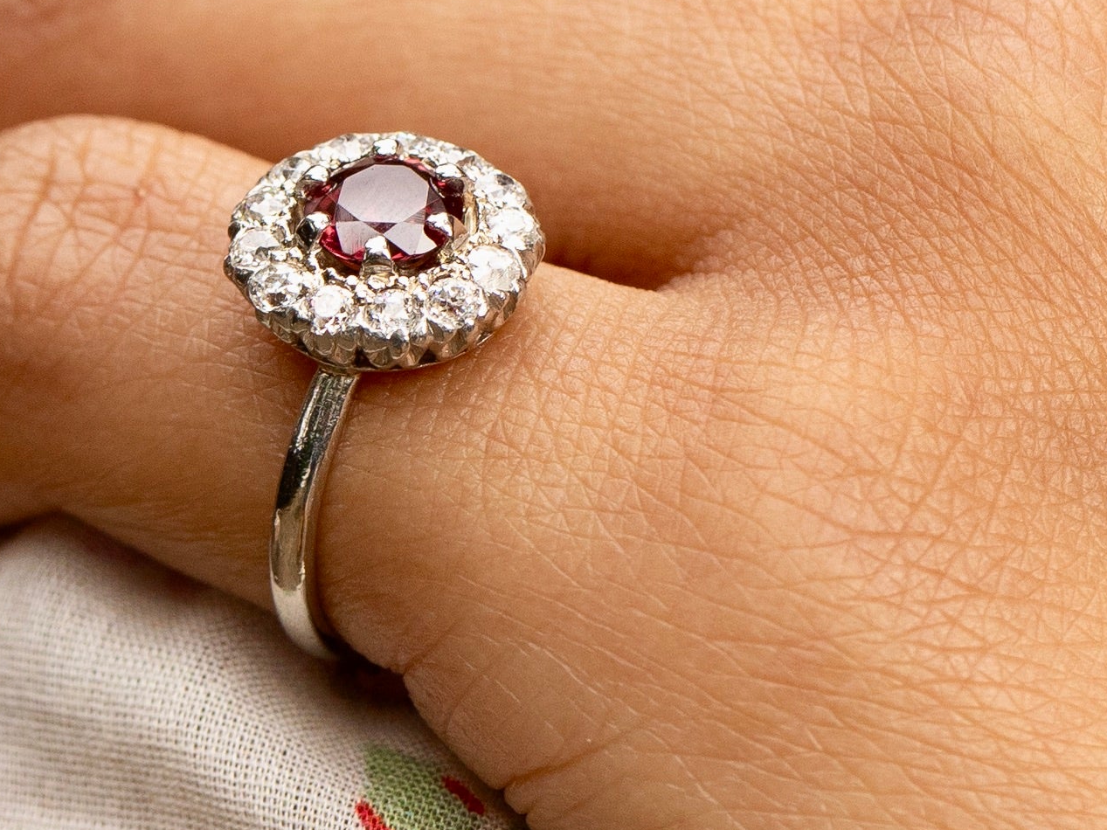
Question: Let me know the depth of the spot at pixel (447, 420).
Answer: about 12.2 centimeters

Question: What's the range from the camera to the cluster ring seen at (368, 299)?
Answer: about 12.0 centimeters

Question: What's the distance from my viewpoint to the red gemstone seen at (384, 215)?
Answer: about 12.2 centimeters

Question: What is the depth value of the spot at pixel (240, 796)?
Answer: about 12.3 centimeters

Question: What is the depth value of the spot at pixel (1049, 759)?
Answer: about 11.3 centimeters

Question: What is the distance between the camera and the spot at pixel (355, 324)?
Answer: about 12.0 centimeters

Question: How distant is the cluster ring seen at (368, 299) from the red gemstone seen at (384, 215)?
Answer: about 0.4 centimeters

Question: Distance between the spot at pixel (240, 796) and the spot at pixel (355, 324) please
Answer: about 1.9 centimeters

